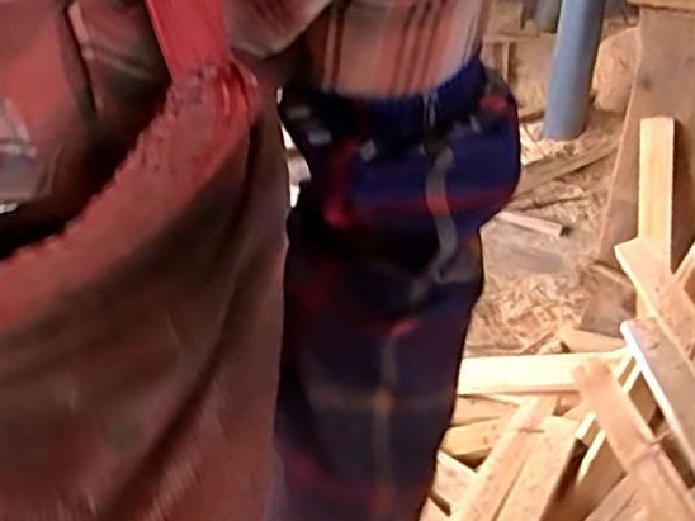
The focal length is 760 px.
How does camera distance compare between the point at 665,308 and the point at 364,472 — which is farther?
the point at 665,308

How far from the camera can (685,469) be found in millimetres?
936

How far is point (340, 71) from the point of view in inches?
11.36

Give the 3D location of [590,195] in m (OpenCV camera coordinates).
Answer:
(0.621, -0.165, 1.871)

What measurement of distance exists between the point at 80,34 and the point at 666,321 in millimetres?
1009

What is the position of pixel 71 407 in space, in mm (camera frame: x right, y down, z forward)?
(-179, 94, 539)

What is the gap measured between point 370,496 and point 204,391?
21.3 centimetres

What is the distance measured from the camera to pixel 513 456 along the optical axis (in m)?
1.15

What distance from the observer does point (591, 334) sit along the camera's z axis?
1.43 m

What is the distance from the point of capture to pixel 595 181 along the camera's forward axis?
1928 mm

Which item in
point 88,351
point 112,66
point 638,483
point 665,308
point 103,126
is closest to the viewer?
point 112,66

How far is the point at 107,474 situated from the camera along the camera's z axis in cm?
55.4

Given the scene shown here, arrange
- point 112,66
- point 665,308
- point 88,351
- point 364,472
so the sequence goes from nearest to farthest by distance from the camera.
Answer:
point 112,66 → point 364,472 → point 88,351 → point 665,308

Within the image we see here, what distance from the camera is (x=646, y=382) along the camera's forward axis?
3.419ft

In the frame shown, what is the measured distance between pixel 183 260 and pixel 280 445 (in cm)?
18.1

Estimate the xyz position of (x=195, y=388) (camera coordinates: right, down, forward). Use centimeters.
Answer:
(-10.4, 8.8, 56.5)

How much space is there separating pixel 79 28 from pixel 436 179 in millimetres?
163

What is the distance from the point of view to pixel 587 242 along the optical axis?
1780mm

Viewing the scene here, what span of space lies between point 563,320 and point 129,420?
1129 millimetres

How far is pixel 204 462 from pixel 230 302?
0.12 meters

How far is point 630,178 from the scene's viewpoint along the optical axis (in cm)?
131.0

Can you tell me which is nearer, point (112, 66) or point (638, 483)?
point (112, 66)

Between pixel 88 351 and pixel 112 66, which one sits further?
pixel 88 351
